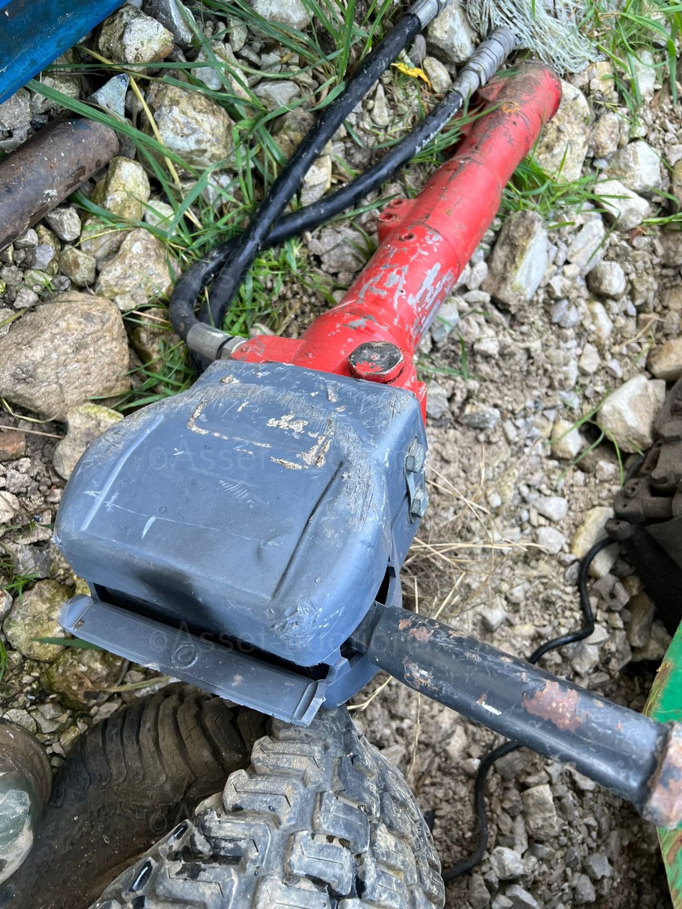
width of the grey plastic housing in scene - 0.24 meters.
width of the metal hose coupling seen at (485, 62) in scene - 0.03 meters.
3D distance between the grey plastic housing seen at (252, 513) and the grey plastic bracket seen at (195, 660) - 0.11 meters.
the grey plastic bracket span - 0.19 meters.
distant one of the metal hose coupling seen at (485, 62), the grey plastic housing - The metal hose coupling.
the grey plastic bracket depth from viewpoint - 0.71 meters.
